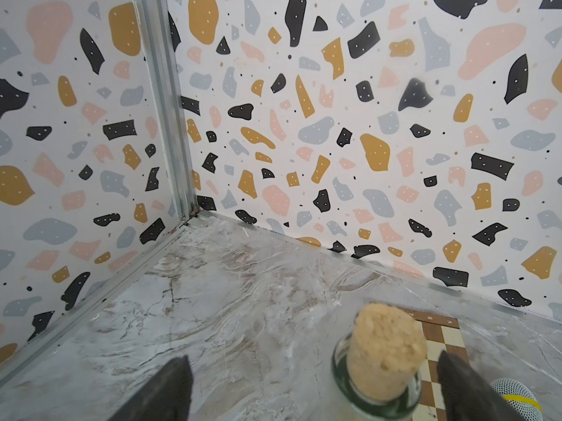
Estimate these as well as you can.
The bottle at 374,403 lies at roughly 8.8 centimetres from the camera.
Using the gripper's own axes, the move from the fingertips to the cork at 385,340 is 2.0 centimetres right, 1.6 centimetres up and 0.3 centimetres back.
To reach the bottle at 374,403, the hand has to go right.
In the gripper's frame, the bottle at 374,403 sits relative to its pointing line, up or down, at 0.2 centimetres down.
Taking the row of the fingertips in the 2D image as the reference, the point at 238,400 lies below it.
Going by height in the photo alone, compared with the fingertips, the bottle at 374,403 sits lower.
